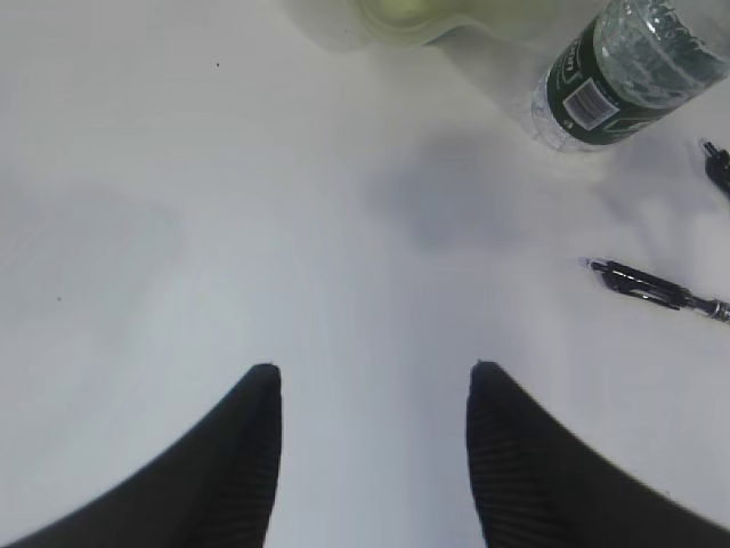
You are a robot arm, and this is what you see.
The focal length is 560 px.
**Estimate the distance that separates the spot at (111, 287) and the pen located at (656, 291).**
31 centimetres

**What depth does the camera see the spot at (480, 274) at?**
33 centimetres

**Let me know whether the spot at (358, 235) is farther from the camera than 20 centimetres. (Y/N)**
Y

**From where this photo was taken, how far away is the spot at (704, 202)?**
35 centimetres

**Report the depth value at the pen located at (656, 291).**
33 centimetres

**Give an estimate of the distance between the spot at (480, 274) and the spot at (358, 235).**
8 centimetres

**How far are the spot at (629, 232) and the spot at (137, 168) from each other?**
29 centimetres

